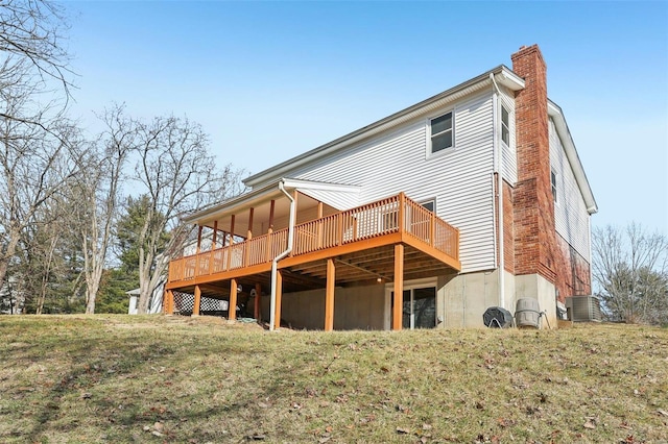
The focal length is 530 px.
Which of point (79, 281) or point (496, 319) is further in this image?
point (79, 281)

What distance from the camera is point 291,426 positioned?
655cm

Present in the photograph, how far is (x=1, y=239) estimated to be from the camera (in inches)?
658

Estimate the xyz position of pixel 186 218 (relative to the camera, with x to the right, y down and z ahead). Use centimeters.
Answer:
(-594, -15, 2142)

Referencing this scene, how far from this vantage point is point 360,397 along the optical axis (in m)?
7.41

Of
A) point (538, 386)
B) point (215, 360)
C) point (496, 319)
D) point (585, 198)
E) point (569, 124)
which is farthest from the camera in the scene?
point (585, 198)

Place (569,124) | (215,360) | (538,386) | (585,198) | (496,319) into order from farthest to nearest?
(585,198)
(569,124)
(496,319)
(215,360)
(538,386)

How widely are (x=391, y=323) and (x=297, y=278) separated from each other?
140 inches

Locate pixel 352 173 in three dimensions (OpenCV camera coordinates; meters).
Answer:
(0.66, -1.74, 19.12)

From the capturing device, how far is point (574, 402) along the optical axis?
6.93 m

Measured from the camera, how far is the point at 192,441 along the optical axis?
6.16 metres

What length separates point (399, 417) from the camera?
6.71 meters

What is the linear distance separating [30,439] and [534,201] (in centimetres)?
1319

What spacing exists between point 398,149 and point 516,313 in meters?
6.60

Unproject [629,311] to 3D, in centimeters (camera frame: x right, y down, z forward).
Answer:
(1804, 544, 3247)

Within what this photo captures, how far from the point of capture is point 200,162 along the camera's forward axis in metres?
28.4

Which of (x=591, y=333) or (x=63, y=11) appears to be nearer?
(x=63, y=11)

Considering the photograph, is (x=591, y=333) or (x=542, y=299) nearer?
(x=591, y=333)

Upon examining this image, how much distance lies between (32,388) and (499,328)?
365 inches

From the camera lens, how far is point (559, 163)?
19.5 meters

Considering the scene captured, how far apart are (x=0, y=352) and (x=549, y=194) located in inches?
594

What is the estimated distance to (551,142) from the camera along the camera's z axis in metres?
18.7

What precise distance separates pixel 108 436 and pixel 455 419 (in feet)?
13.7
